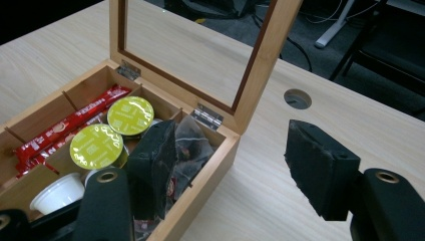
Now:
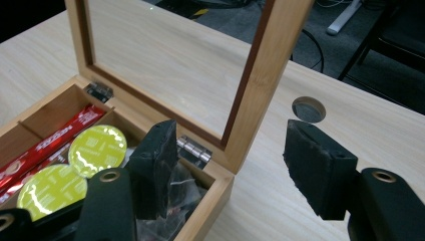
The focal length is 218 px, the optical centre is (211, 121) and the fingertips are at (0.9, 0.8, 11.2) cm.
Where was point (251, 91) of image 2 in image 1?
[257, 64]
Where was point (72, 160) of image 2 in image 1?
[110, 121]
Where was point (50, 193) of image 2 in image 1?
[95, 144]
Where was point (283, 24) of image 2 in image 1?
[282, 17]
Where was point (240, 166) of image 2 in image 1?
[245, 128]
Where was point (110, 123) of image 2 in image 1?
[139, 95]
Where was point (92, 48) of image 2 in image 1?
[125, 36]
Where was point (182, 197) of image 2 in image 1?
[198, 153]
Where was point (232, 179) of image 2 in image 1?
[238, 138]
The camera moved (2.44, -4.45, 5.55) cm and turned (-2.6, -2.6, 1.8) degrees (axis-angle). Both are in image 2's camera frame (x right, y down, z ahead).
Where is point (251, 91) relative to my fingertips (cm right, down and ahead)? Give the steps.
Same point in image 1: (257, 64)
Lens distortion: small
Without the rotation = (257, 64) rotated by (2.6, 2.6, -1.8) degrees = (266, 51)
Shift in y = 51 - 91 = -40 px
Pixels from centre = 51 - 121 = -70 px
Depth = (focal length * move down - pixels from centre * move ahead) / shift = (218 * (-4.45) - (-70) * 5.55) / (-40) = (-970.1 - (-388.5)) / (-40) = -581.6 / (-40) = 14.5 cm
Right of the camera = (x - centre x) * depth / focal length = (251 - 211) * 14.5 / 218 = 2.7 cm
Down from the camera = (y - centre y) * depth / focal length = (91 - 121) * 14.5 / 218 = -2.0 cm
Offset = (right, down, depth) - fingertips = (2.7, -2.0, 14.5) - (0.9, 0.8, 11.2) = (1.8, -2.8, 3.3) cm
Between the fingers? no
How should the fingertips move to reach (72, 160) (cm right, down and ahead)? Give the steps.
Same point in image 1: (110, 121)
Lens distortion: small
Without the rotation = (110, 121) rotated by (2.6, 2.6, -1.8) degrees = (122, 114)
Shift in x = 122 - 72 = 50 px
Pixels from centre = 122 - 211 = -89 px
Depth = (focal length * move right - pixels from centre * move ahead) / shift = (218 * 2.44 - (-89) * 5.55) / 50 = (531.92 - (-493.95)) / 50 = 1025.87 / 50 = 20.5 cm
Right of the camera ~ -13.2 cm
Down from the camera ~ 3.7 cm
Offset = (right, down, depth) - fingertips = (-13.2, 3.7, 20.5) - (0.9, 0.8, 11.2) = (-14.1, 2.9, 9.3) cm
Between the fingers? no
